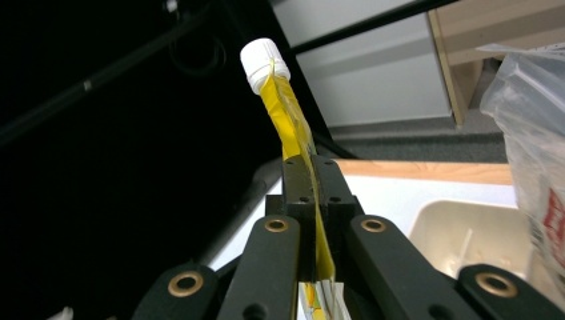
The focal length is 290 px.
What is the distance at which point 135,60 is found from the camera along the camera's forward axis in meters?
1.218

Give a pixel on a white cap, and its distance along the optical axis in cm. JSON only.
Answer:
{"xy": [264, 62], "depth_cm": 14.0}

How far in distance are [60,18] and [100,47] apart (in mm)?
148

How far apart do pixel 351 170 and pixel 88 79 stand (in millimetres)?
1107

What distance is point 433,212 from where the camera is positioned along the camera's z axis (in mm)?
301

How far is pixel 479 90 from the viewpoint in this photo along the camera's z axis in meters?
1.544

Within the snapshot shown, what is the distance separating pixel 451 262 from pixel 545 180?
0.205 m

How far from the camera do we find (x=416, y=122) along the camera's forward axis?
1.509 m

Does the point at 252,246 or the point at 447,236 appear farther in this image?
the point at 447,236

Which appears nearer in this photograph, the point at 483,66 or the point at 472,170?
the point at 472,170

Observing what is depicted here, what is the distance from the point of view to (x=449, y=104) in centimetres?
137.5

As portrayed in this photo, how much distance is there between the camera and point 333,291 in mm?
77

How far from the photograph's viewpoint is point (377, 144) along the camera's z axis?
5.361 feet

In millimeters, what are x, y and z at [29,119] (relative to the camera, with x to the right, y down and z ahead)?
(-895, -144, 1021)

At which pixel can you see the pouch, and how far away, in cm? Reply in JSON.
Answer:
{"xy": [287, 116], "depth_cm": 12.8}

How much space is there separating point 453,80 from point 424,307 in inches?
60.70

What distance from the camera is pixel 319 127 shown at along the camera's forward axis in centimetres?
160.0

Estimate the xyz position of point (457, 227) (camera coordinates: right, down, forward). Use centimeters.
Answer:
(18.4, 7.0, 30.0)

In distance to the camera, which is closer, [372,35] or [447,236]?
[447,236]

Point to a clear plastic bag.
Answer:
(529, 126)
